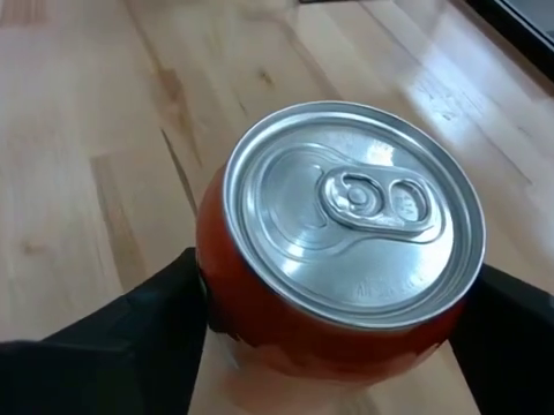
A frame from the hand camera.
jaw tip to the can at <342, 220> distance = 4 cm
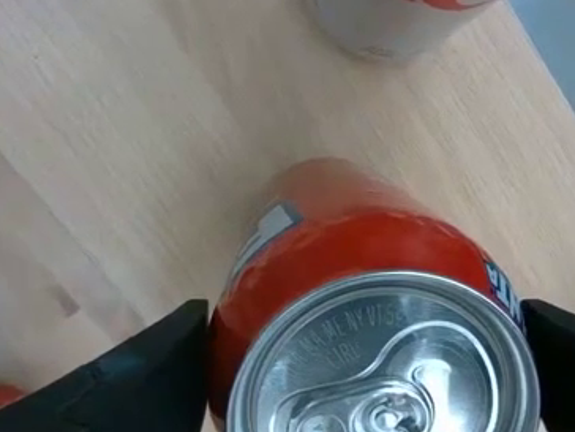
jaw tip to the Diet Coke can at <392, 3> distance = 9 cm
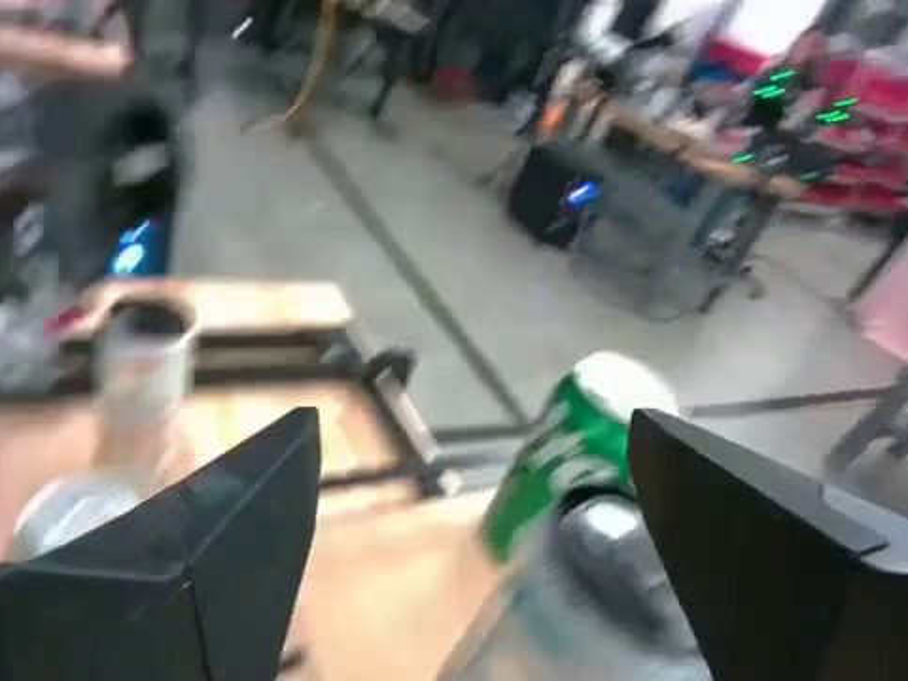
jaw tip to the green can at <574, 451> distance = 19 cm
